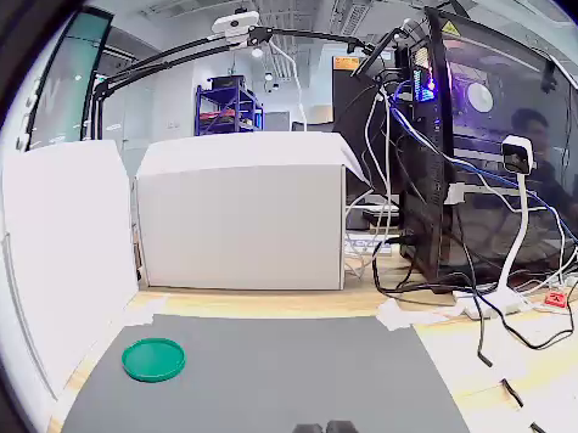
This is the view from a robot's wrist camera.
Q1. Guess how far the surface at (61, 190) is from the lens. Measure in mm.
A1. The distance between the lens and the surface at (61, 190) is 288 mm.

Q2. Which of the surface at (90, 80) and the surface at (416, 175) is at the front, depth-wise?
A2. Comparing the surface at (90, 80) and the surface at (416, 175), the smaller distance from the camera belongs to the surface at (416, 175).

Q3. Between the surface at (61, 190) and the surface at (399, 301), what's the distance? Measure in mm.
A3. The estimated distance from the surface at (399, 301) to the surface at (61, 190) is 490 mm.

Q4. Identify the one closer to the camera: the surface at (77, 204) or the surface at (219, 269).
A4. Weighing the surface at (77, 204) against the surface at (219, 269) for camera distance, the nearer is the surface at (77, 204).

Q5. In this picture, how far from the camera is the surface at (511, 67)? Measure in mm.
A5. In camera coordinates, the surface at (511, 67) has a depth of 380 mm.

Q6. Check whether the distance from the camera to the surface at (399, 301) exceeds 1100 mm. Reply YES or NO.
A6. NO.

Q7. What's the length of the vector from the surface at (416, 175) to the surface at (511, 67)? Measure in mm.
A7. Measured point to point, the surface at (416, 175) and the surface at (511, 67) are 296 mm apart.

